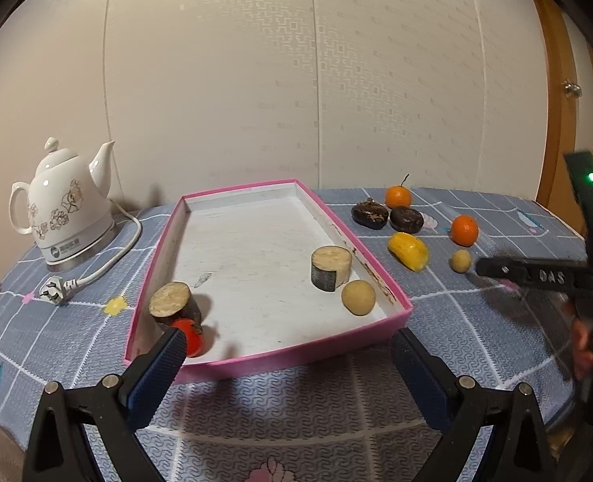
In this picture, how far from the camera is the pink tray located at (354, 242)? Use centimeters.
22.0 centimeters.
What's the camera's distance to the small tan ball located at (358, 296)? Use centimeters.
16.4 centimeters.
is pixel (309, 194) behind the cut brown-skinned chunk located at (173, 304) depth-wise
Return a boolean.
True
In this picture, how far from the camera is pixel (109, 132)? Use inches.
12.8 inches.
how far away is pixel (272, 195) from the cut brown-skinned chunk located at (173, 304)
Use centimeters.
26.1 centimeters.
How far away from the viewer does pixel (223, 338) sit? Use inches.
6.2 inches.
